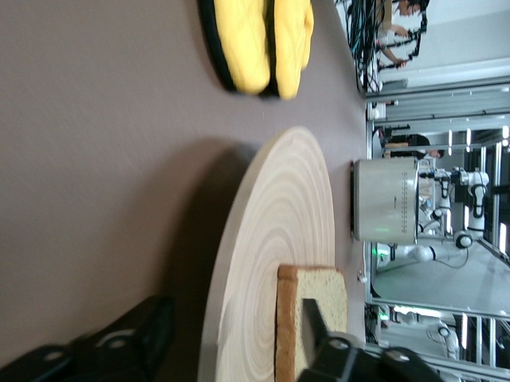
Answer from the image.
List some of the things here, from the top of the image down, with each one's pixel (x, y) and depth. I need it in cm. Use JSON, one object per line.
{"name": "round wooden board", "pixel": [281, 212], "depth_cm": 25.1}
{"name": "bread slice", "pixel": [326, 285], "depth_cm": 31.1}

